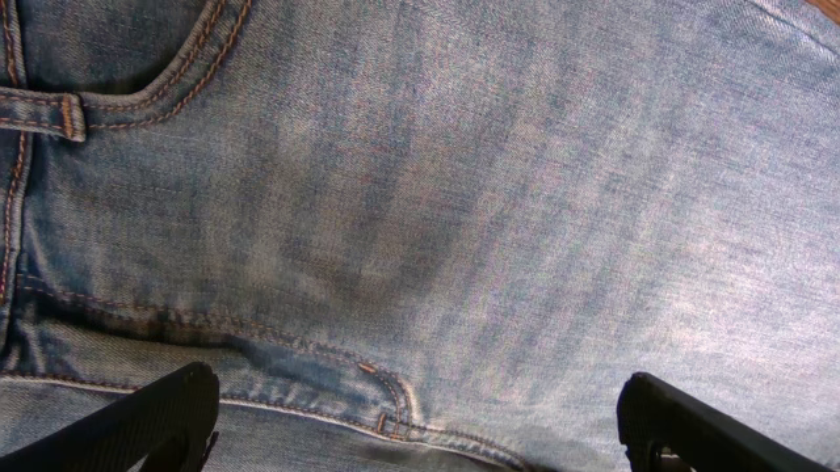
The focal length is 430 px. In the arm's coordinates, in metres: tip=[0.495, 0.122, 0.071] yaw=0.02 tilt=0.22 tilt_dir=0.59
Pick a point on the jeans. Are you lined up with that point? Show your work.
Jeans: at (439, 209)
Going straight down, the gripper lands at: (385, 260)
Gap right in the picture ≈ 0.020 m
Gap up in the picture ≈ 0.020 m
Picture right, in the arm's axes = (cos(yaw), sin(yaw)) = (cos(0.02), sin(0.02)) = (1.000, 0.020)
Picture up, in the arm's axes = (-sin(yaw), cos(yaw)) = (-0.020, 1.000)
Move = gap right × picture right + gap up × picture up = 0.020 × (1.000, 0.020) + 0.020 × (-0.020, 1.000) = (0.020, 0.020) m
Goal = tip + move = (0.495, 0.122) + (0.020, 0.020) = (0.515, 0.142) m
Length of the move = √(0.020² + 0.020²) = 0.028 m
Lined up (within 0.02 m)? 0.028 ≥ 0.02, so no
